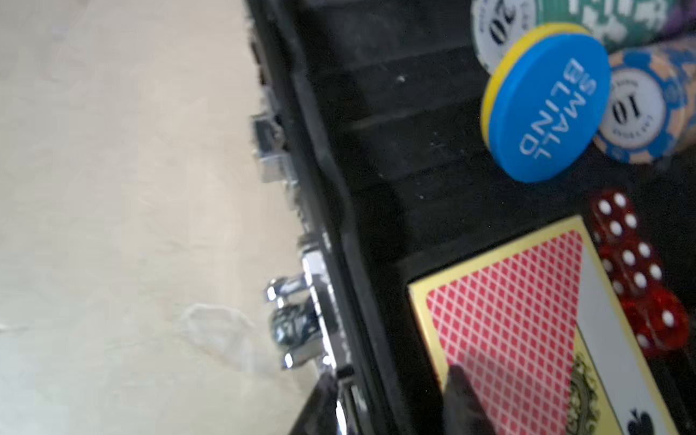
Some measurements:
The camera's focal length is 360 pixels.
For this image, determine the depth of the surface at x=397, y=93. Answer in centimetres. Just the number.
13.1
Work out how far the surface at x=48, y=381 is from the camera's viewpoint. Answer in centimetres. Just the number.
11.9
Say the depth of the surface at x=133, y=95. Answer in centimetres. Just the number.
13.9
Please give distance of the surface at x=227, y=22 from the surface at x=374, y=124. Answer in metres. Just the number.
0.076
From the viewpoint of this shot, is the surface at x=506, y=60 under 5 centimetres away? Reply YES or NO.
NO
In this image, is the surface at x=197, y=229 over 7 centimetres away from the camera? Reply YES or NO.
YES
